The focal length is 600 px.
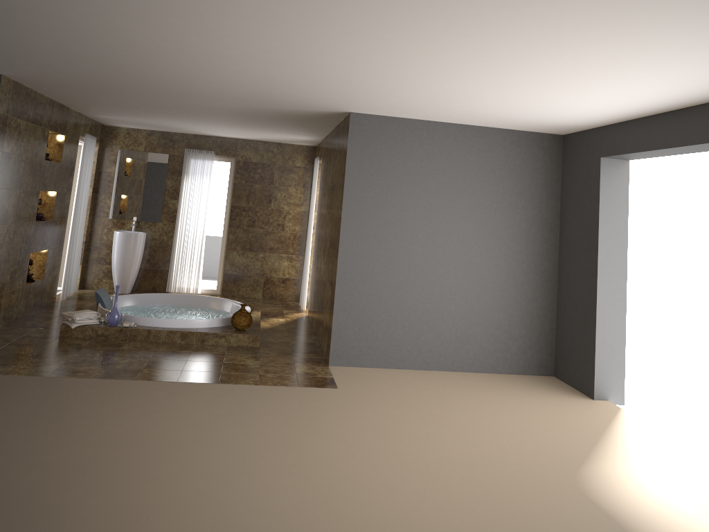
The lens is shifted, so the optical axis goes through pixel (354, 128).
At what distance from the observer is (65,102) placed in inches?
283

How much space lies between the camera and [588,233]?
576cm

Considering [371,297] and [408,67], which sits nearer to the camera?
[408,67]

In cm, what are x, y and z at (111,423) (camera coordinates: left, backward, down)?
(159, -391, 193)

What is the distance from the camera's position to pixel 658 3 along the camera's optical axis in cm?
259

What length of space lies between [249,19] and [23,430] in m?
2.89

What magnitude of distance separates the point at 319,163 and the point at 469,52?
20.5 ft

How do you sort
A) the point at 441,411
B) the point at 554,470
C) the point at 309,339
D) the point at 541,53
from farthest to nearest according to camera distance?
the point at 309,339 → the point at 441,411 → the point at 554,470 → the point at 541,53

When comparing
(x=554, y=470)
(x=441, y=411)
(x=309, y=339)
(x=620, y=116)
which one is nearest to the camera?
(x=554, y=470)

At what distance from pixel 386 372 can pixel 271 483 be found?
262cm

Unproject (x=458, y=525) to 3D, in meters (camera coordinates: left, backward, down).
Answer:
(-0.52, -2.99, 1.98)

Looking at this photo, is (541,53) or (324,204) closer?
(541,53)

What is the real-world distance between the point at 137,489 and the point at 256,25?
8.29 feet

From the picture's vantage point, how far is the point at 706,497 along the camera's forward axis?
3.56 metres

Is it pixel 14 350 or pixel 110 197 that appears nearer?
pixel 14 350

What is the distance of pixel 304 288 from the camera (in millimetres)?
8712

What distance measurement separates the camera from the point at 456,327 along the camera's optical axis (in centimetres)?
603

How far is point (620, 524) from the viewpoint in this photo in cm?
314

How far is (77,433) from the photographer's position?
3.71 m

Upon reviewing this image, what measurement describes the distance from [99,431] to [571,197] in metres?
4.67

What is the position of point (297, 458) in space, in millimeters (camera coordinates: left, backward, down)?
(346, -3620, 1995)

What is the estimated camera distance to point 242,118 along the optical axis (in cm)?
726

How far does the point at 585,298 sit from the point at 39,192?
6.02 m
